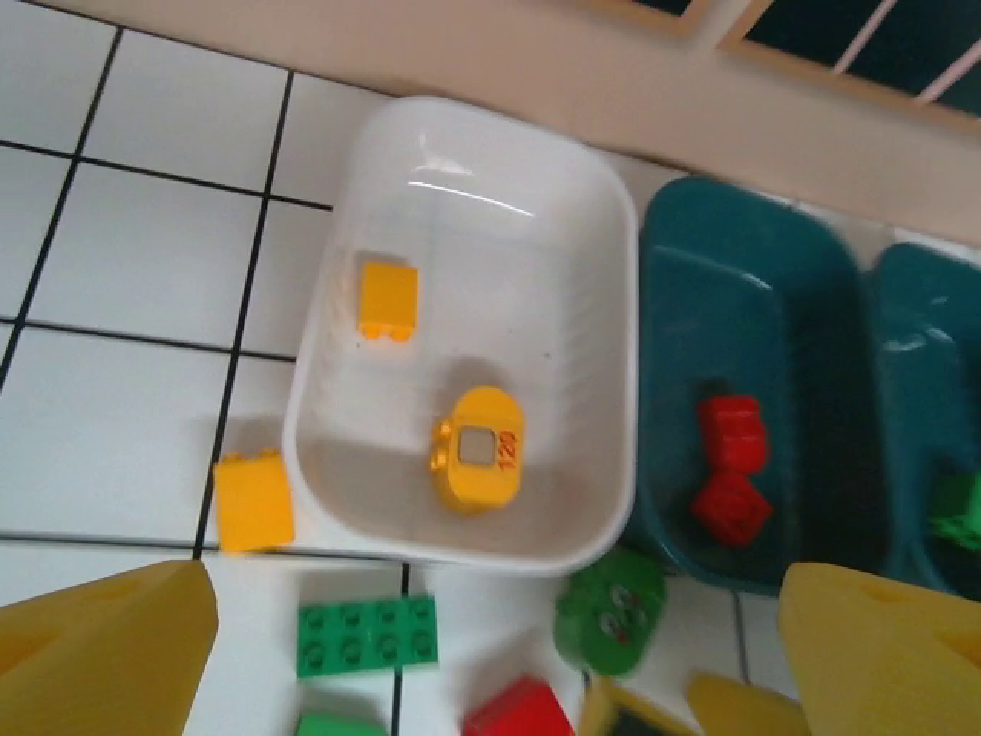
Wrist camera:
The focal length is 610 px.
left or right: the white bin near (475, 146) position relative to gripper in the image? left
In which horizontal direction in the image must the yellow brick near (387, 296) be moved to line up with the gripper? right
up or down in the image to move the gripper toward the white bin near (475, 146)? up
Going by the picture alone, is the yellow brick near (387, 296) up or down from the white bin near (475, 146)? One word. down
